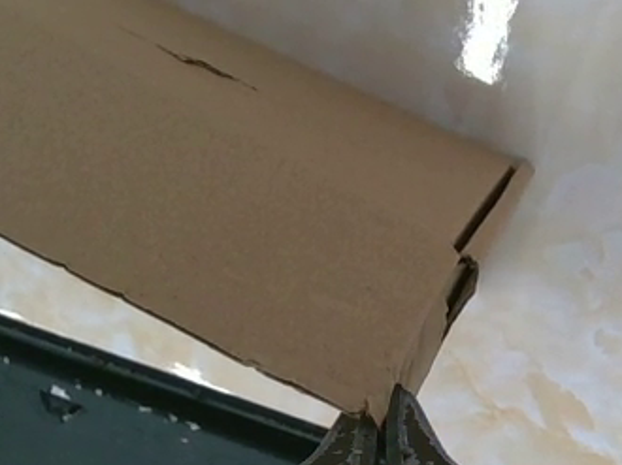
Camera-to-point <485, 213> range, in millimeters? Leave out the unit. 190
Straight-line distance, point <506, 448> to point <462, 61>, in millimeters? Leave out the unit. 142
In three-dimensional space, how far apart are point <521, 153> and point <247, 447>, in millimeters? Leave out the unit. 168
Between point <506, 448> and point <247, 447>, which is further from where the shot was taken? point <247, 447>
